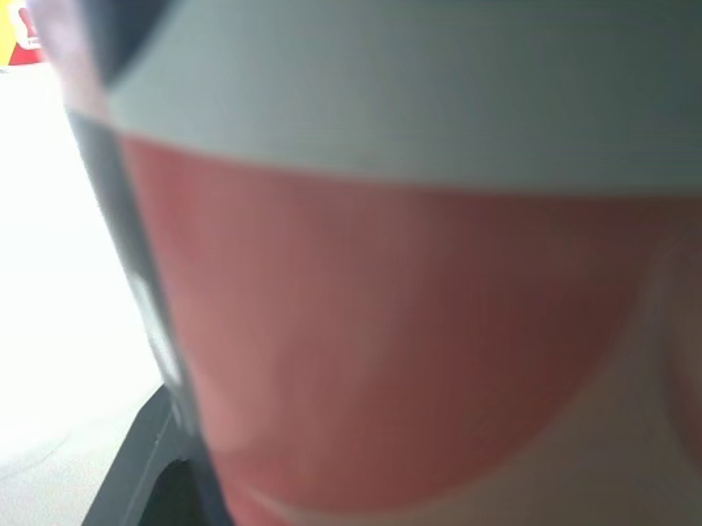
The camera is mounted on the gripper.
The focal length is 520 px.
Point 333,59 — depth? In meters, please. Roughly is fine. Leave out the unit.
0.04

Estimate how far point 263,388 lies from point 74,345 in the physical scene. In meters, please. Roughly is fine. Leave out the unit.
0.14

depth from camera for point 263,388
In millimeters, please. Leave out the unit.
47

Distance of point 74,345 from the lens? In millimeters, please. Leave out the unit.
162

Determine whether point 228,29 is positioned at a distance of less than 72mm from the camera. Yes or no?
Yes

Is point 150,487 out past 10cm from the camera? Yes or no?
No

